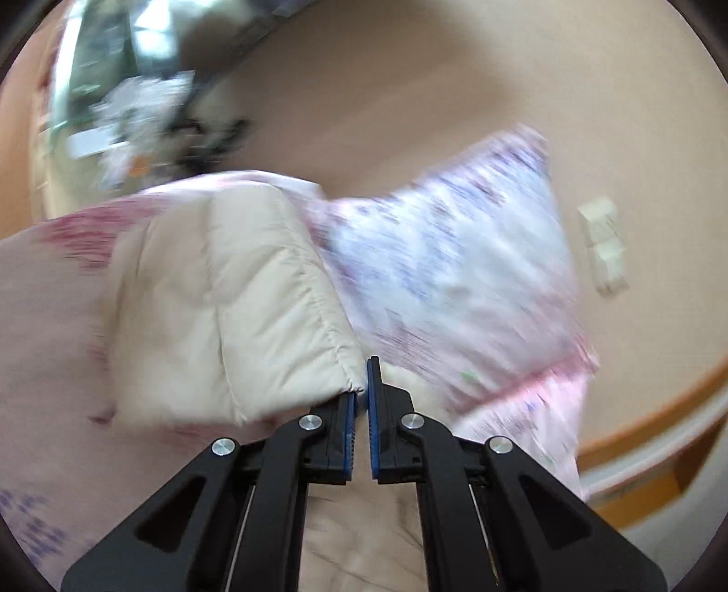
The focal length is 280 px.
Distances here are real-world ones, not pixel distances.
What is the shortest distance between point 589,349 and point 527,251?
0.874 feet

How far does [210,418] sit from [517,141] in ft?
1.755

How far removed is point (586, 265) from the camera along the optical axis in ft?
1.431

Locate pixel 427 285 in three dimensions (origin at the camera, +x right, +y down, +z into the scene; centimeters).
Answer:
(9.2, -1.5, 40.5)

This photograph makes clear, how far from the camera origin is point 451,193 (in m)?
0.407

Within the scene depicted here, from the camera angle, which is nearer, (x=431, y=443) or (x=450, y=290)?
(x=431, y=443)

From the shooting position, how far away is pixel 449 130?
1.383 feet

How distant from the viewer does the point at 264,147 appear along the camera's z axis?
52.7 cm

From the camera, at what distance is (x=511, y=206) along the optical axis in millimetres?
379

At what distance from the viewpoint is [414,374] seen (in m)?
0.423

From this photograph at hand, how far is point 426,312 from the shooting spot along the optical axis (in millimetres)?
412

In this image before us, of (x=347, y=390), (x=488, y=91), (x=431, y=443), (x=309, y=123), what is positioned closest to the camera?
(x=431, y=443)

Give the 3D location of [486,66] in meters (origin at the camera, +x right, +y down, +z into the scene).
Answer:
(0.219, -0.409, 0.344)

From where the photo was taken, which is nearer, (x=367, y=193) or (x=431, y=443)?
(x=431, y=443)

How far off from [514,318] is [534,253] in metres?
0.111

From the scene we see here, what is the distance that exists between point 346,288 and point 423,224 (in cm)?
14.9

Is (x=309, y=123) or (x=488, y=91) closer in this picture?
(x=488, y=91)

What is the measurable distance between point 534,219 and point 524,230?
2.7 cm

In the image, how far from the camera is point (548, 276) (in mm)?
390

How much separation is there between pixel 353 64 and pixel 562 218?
0.479 meters

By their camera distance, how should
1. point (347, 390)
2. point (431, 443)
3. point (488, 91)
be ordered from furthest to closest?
point (488, 91) > point (347, 390) > point (431, 443)

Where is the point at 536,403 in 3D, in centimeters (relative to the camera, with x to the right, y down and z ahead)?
(35.2, 22.0, 47.1)

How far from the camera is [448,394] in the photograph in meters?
0.445
